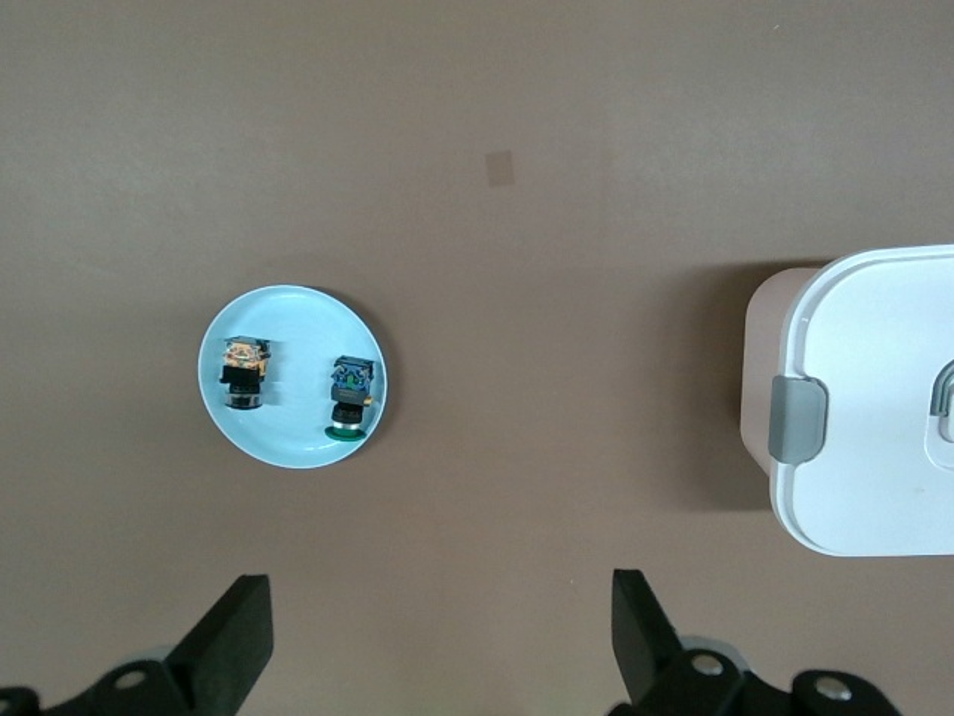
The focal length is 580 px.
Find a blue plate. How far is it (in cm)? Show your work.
Pixel: (309, 327)
Edges: (292, 287), (292, 467)
Span in the image = 467 - 287 = 180 px
True span ≈ 17.6 cm
Distance = focal length × true span / span in the image = 580 × 17.6 / 180 = 56.7 cm
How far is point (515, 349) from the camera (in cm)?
58.1
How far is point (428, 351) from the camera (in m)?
0.58
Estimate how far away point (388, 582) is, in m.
0.65
